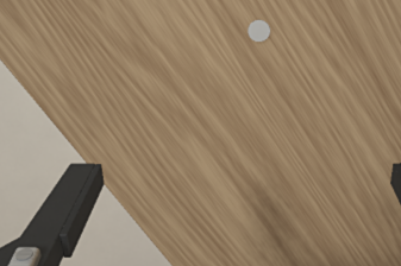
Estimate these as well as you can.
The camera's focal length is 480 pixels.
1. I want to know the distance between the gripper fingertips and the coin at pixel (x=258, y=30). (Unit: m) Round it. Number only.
0.23
